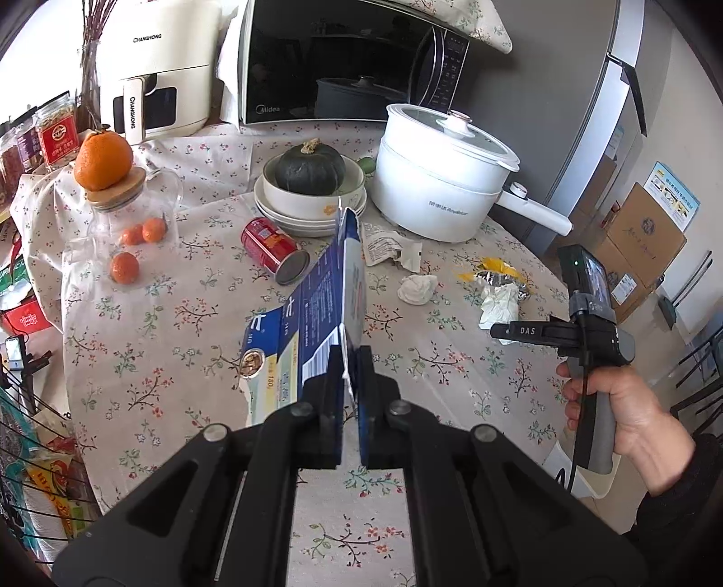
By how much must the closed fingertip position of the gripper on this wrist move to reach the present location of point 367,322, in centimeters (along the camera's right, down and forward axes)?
(2.1, 0.9, 19.0)

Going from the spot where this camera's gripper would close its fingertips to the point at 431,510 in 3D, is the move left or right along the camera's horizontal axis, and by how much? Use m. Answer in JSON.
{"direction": "right", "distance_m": 0.017}

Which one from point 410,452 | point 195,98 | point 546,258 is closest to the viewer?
point 410,452

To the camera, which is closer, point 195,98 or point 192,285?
point 192,285

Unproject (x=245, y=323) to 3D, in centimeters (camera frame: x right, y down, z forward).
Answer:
(-11.4, 4.4, 28.9)

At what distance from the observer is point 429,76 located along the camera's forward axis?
0.43m

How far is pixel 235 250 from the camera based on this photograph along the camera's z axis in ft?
1.18

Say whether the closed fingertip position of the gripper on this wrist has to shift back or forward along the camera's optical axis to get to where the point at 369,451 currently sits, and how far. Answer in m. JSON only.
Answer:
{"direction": "back", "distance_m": 0.065}

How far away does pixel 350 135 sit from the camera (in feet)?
1.70

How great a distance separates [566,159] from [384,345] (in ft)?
1.95

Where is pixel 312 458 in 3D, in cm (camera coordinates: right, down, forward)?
(-1.0, 4.8, 6.5)

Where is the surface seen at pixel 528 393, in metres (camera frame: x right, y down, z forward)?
(0.229, 0.139, 0.281)

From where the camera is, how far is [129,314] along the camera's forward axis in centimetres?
25.6

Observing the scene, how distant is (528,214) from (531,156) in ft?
0.74

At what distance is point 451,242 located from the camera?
43.9cm

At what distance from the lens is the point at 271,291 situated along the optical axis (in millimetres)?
326

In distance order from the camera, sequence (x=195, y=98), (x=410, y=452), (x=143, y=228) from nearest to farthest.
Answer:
(x=410, y=452) < (x=143, y=228) < (x=195, y=98)

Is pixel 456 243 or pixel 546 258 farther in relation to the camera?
pixel 546 258

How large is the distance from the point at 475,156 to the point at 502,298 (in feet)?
0.63

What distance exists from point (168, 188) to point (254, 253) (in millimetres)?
256

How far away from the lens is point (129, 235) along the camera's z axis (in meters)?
0.31

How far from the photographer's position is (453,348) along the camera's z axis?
313mm

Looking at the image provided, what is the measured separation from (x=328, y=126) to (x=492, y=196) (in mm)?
331

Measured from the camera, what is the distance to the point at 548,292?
0.42 meters

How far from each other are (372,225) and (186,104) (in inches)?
15.99

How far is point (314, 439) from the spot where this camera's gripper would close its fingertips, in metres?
0.06

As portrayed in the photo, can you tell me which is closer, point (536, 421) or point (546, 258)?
point (536, 421)
